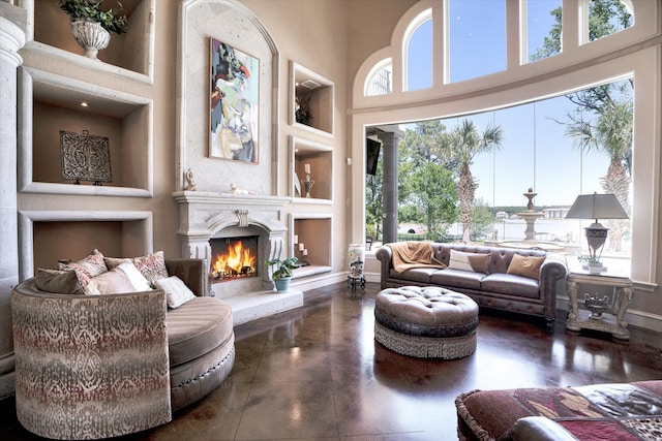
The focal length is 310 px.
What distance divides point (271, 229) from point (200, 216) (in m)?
1.13

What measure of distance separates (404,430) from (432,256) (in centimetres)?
361

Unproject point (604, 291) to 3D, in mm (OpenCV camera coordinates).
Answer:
(3536, 923, 3990)

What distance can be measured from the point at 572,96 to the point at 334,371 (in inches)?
213

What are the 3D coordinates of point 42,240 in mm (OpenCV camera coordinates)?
(-2891, 197, 3098)

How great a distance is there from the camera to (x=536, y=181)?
5.25 meters

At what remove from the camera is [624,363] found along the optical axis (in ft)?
9.12

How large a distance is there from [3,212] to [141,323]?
1.43 meters

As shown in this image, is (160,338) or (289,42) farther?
(289,42)

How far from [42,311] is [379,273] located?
506 centimetres

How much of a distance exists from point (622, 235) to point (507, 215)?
1.55 m

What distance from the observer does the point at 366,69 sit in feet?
20.1

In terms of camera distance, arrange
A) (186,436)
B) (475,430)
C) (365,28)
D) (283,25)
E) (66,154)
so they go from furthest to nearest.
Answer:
1. (365,28)
2. (283,25)
3. (66,154)
4. (186,436)
5. (475,430)

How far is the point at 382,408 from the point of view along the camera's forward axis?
2086 millimetres

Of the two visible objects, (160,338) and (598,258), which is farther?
(598,258)

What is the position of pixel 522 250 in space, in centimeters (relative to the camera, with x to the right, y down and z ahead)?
(277, 43, 446)

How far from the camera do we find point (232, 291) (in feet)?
14.1

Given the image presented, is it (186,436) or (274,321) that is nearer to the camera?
(186,436)

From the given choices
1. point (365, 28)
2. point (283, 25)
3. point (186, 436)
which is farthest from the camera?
point (365, 28)

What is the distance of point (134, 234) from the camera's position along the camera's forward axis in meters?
3.48

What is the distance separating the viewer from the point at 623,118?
4.37 metres

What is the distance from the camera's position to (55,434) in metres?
1.72

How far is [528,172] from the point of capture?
5391mm
